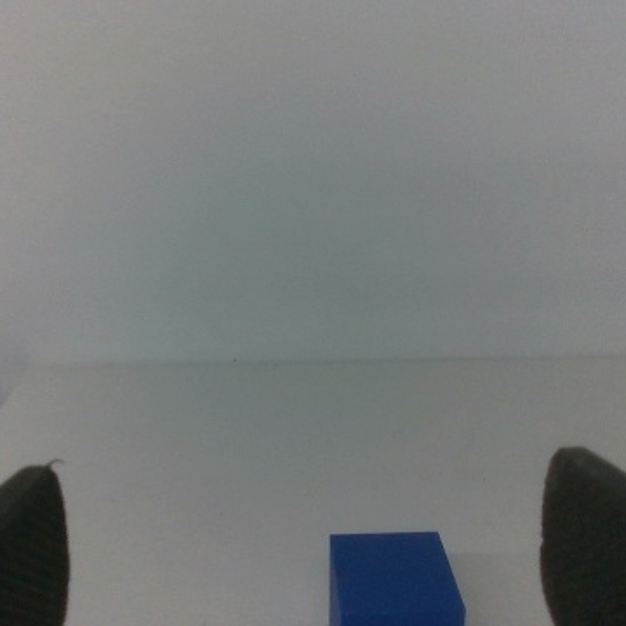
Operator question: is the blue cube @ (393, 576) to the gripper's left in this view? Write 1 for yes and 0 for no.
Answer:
0
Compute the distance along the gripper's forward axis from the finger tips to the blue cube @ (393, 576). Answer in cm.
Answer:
17.6
